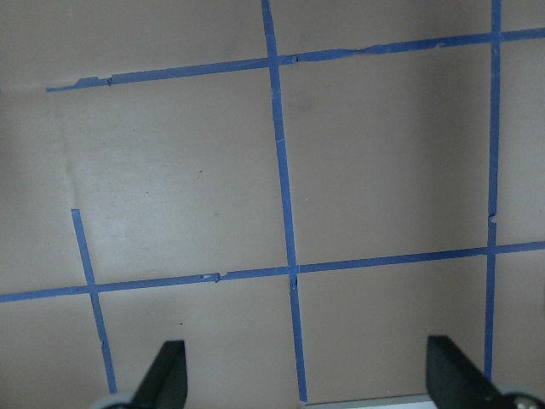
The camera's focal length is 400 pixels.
Question: Distance from the point at <410, 76> to the point at <310, 304>?
(1) 0.526 m (2) 0.159 m (3) 0.290 m (4) 0.088 m
Answer: 3

Question: Checking: how far is the point at <239, 107> from the point at <20, 332>?
(1) 0.684 m (2) 0.399 m (3) 1.172 m
Answer: 2

Question: Guess how far the point at <460, 77> is from the lens.
(1) 0.155 m (2) 0.306 m (3) 0.218 m (4) 0.429 m
Answer: 4

